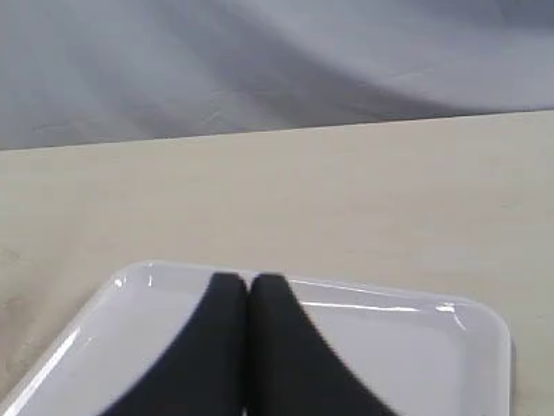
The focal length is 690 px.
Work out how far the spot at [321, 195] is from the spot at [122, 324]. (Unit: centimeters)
It comes to 19.7 cm.
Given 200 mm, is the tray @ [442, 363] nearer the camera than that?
Nope
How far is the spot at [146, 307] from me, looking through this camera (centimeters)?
The camera is 46.6 cm from the spot at [146, 307].
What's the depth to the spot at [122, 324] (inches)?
That's 17.8 in.
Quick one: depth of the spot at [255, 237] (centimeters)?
Close to 52.1 cm.
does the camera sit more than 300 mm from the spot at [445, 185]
Yep
